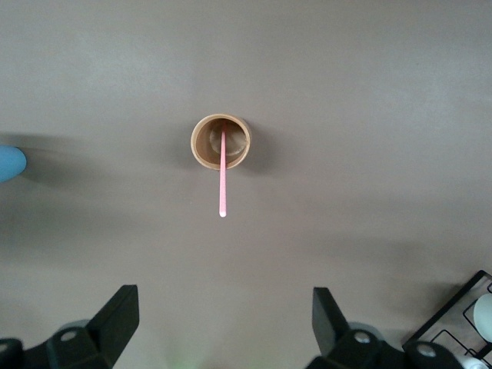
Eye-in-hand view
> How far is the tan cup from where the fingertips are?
35.7 centimeters
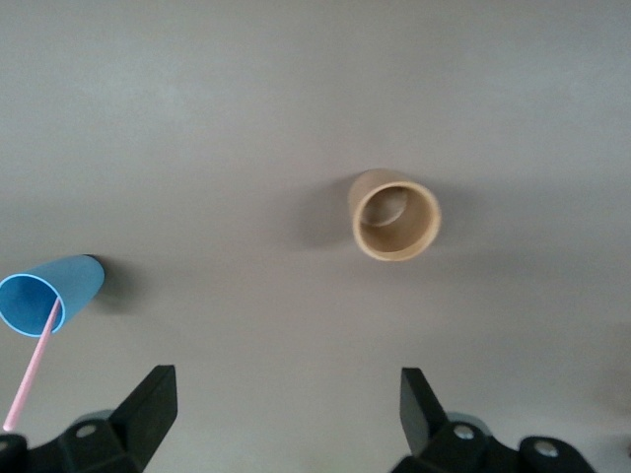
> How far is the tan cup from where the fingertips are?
35.5 centimeters
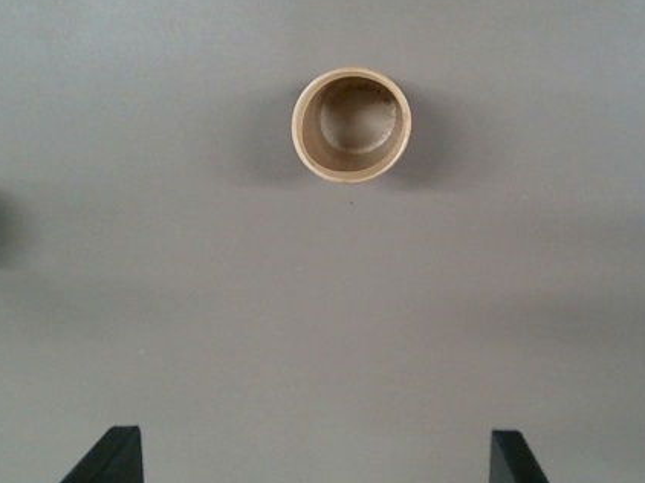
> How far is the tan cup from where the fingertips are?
39.2 centimeters
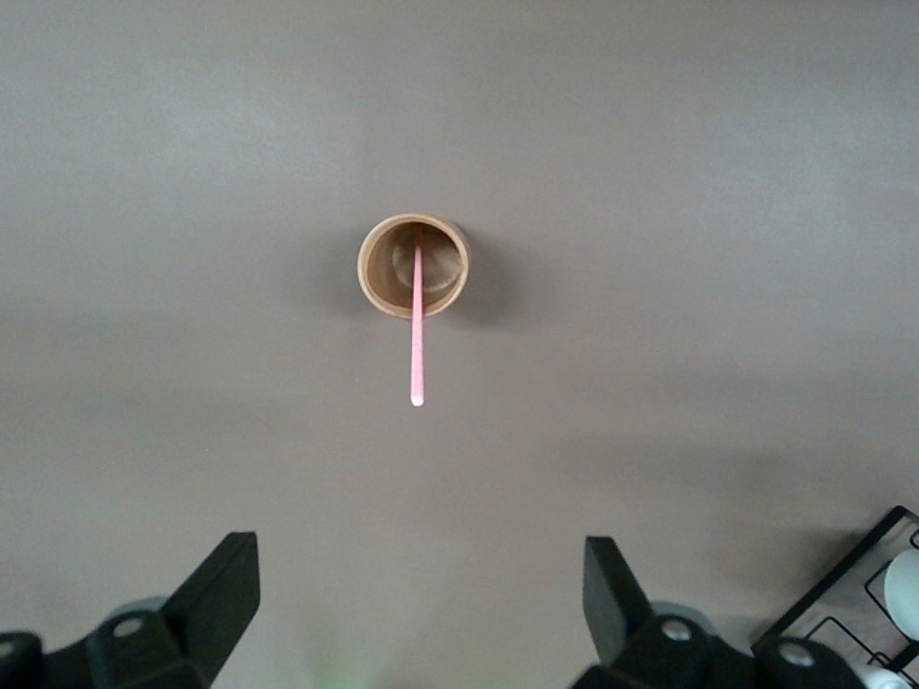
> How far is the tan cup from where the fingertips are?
38.7 centimeters
